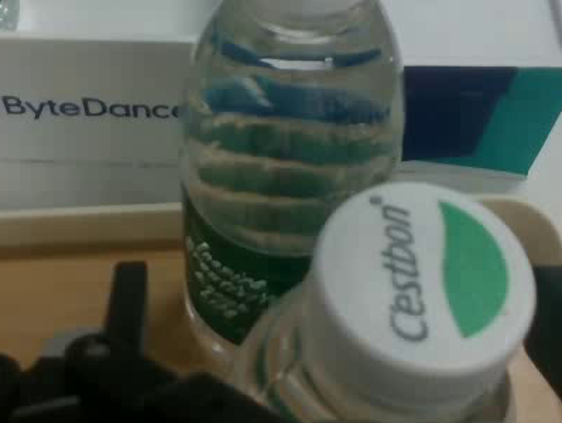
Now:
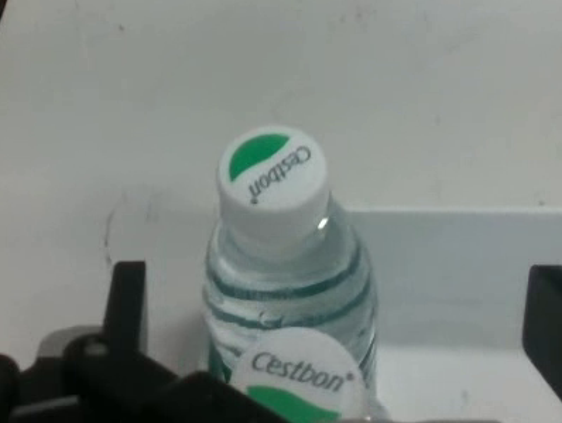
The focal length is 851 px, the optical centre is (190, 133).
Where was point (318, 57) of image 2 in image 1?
out of view
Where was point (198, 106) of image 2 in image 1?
out of view
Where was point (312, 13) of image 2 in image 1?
out of view
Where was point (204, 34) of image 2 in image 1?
out of view
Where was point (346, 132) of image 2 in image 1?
out of view
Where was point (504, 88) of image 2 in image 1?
out of view
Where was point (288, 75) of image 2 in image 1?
out of view
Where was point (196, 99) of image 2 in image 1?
out of view
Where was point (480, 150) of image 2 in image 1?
out of view
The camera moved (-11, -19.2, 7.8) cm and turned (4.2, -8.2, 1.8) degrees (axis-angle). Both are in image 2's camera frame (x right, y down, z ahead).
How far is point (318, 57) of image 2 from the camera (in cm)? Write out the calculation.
Same point in image 1: out of view, so can't triangulate
Estimated depth: about 52.5 cm
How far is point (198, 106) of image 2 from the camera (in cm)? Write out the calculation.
Same point in image 1: out of view, so can't triangulate
Estimated depth: about 51.5 cm
